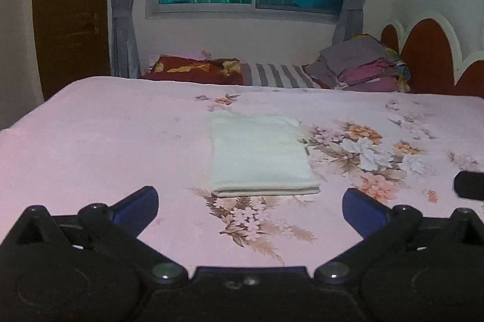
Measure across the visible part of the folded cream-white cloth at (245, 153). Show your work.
Real size ≈ 17.4 cm
Edge pixels: (212, 153), (307, 153)
Size in the image = 307 − 212 = 95 px
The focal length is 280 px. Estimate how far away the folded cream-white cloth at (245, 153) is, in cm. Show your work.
Depth = focal length × real size / size in the image = 280 × 17.4 / 95 = 51.3 cm
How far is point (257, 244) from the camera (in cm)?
34.8
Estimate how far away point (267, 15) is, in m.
2.203
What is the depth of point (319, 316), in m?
0.045
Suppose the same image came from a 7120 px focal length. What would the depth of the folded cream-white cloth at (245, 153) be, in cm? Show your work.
Depth = focal length × real size / size in the image = 7120 × 17.4 / 95 = 1304.1 cm
